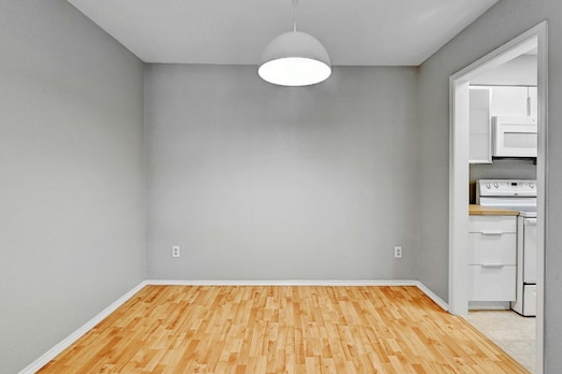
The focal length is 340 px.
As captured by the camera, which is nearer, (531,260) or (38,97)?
(38,97)

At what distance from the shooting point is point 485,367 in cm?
227

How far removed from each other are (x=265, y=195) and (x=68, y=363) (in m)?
2.30

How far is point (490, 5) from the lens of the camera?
2.39 m

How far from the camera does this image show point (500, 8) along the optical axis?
2301 mm

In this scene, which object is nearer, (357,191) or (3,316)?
(3,316)

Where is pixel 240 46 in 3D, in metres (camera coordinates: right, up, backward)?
(-0.40, 1.39, -3.30)

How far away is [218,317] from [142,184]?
177cm

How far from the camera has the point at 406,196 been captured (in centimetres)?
392

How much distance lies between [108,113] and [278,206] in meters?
1.98

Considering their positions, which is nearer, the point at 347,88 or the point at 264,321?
the point at 264,321

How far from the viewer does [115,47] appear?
3.23 m

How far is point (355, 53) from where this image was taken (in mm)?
3443

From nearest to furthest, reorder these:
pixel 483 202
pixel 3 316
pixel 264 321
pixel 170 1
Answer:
pixel 3 316 < pixel 170 1 < pixel 264 321 < pixel 483 202

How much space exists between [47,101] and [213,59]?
1814mm

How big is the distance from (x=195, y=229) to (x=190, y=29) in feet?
7.08

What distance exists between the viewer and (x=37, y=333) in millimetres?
2281

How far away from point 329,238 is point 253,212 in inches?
37.2

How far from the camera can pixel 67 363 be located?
236cm

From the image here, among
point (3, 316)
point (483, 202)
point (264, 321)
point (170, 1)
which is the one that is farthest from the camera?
point (483, 202)

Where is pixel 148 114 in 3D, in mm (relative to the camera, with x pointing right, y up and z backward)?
(-1541, 847, -3934)

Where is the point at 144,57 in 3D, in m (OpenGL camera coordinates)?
(-1.49, 1.42, -3.70)

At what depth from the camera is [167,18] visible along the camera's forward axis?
273 cm
